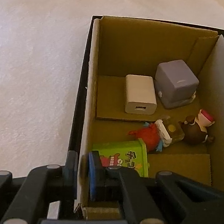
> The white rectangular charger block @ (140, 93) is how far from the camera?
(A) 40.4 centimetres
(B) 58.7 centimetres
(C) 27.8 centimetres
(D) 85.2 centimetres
(C) 27.8 centimetres
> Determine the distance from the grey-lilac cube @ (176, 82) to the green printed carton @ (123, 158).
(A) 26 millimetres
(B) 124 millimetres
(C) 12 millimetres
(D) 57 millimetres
(B) 124 millimetres
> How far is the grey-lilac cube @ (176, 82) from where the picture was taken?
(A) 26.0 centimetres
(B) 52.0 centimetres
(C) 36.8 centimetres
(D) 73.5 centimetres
(A) 26.0 centimetres
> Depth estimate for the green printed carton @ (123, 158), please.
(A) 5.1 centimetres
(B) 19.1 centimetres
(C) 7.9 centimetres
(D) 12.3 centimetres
(B) 19.1 centimetres
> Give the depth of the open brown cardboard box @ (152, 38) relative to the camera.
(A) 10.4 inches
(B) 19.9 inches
(A) 10.4 inches
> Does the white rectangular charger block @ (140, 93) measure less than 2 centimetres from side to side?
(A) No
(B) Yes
(A) No
